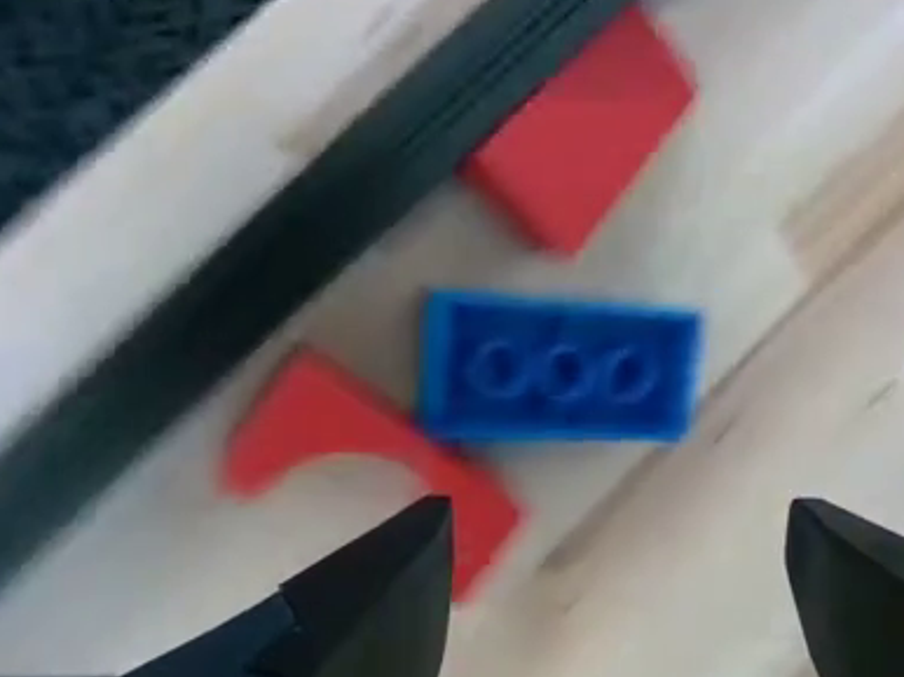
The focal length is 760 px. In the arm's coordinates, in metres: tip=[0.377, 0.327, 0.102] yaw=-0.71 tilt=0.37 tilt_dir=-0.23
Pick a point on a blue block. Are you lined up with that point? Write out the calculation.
Blue block: pixel (560, 368)
Spot straight below the gripper: (507, 432)
Error right in the image ≈ 0.014 m
Error up in the image ≈ 0.012 m
Image right, in the arm's axes = (cos(yaw), sin(yaw)) = (cos(-0.71), sin(-0.71)) = (0.758, -0.652)
Image up, in the arm's axes = (-sin(yaw), cos(yaw)) = (0.652, 0.758)
Move = error right × image right + error up × image up = 0.014 × (0.758, -0.652) + 0.012 × (0.652, 0.758) = (0.018, 0.000) m
New position = tip + move = (0.377, 0.327) + (0.018, 0.000) = (0.395, 0.327) m
Distance to move = √(0.018² + 0.000²) = 0.018 m
Lined up (within 0.02 m)? 0.018 < 0.02, so yes
